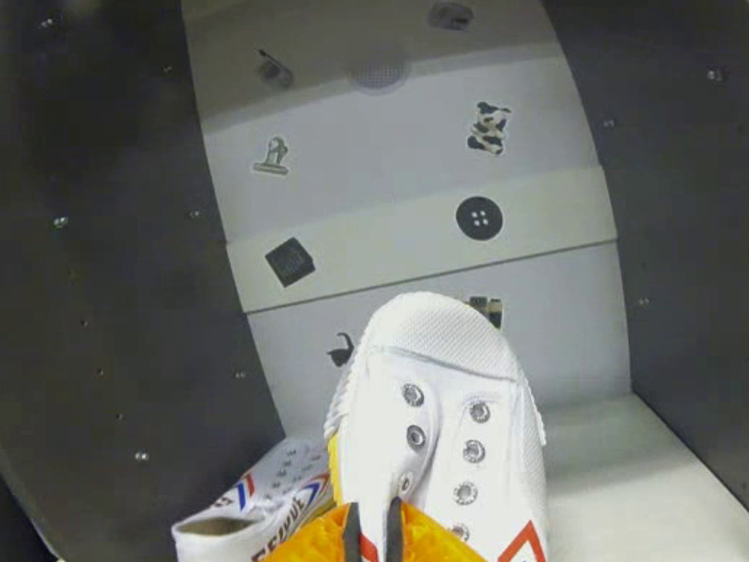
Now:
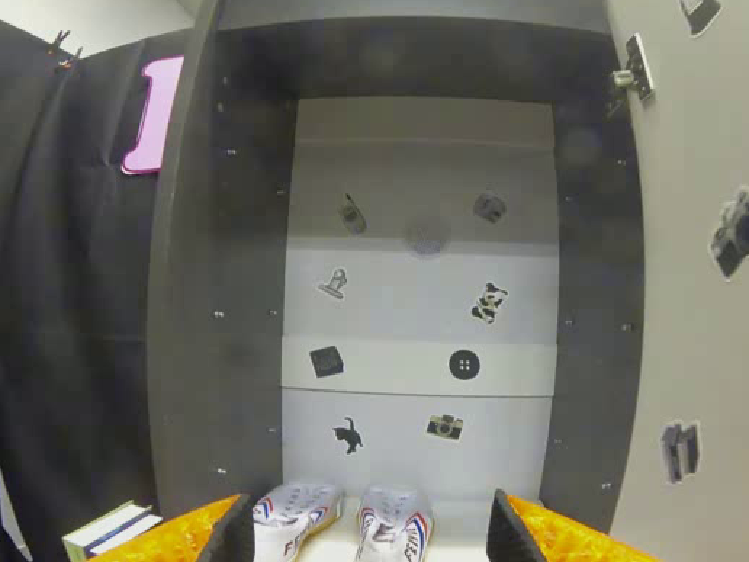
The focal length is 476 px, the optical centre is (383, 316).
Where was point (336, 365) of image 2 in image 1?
[303, 263]
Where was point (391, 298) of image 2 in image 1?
[352, 155]
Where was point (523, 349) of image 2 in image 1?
[554, 178]
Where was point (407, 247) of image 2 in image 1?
[355, 86]
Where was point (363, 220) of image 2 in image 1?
[288, 71]
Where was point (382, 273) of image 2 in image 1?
[331, 127]
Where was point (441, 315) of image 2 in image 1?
[428, 159]
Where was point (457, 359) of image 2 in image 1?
[468, 212]
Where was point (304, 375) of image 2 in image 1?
[266, 289]
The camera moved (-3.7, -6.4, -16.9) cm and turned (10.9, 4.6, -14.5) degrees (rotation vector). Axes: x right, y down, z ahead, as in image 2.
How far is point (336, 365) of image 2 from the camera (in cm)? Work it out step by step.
Match in image 1: (303, 263)
Lens distortion: too large to triangulate
Estimated depth: about 57.5 cm
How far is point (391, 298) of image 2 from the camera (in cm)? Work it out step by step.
Match in image 1: (352, 155)
Lens distortion: too large to triangulate
Estimated depth: about 57.9 cm
